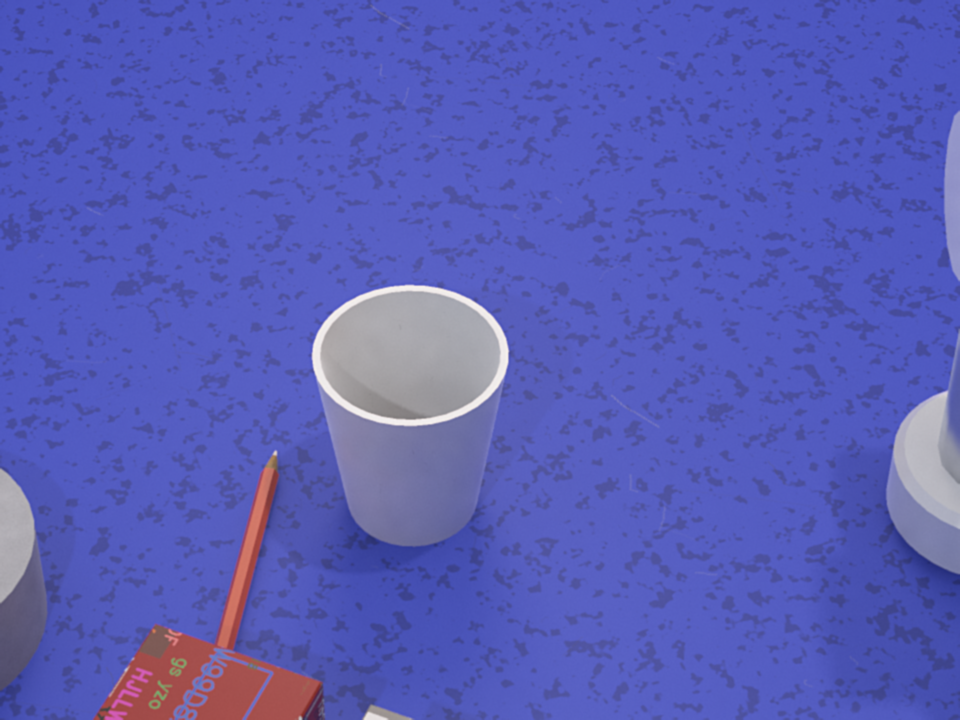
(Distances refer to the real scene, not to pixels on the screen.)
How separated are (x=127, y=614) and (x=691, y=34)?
1.493ft

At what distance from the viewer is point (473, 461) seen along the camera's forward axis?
111.0 centimetres

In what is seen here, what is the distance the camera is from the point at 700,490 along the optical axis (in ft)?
3.816

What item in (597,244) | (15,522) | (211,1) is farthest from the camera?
(211,1)

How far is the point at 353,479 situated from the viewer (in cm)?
111.8

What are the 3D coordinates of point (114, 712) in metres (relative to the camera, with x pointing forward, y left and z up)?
(0.983, 0.132, -0.128)

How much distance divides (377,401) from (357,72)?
260mm

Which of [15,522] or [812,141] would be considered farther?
[812,141]

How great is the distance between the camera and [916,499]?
111.9cm

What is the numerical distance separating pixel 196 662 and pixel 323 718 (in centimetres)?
5.2

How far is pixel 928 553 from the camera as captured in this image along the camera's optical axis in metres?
1.130

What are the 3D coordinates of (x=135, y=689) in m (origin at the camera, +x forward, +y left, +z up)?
(0.990, 0.126, -0.120)

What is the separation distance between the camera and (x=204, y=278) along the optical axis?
125.2 centimetres

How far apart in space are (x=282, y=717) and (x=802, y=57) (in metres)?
0.531

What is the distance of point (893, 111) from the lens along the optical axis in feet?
4.392

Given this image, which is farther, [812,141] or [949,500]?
[812,141]

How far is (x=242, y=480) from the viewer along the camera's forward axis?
3.822 feet
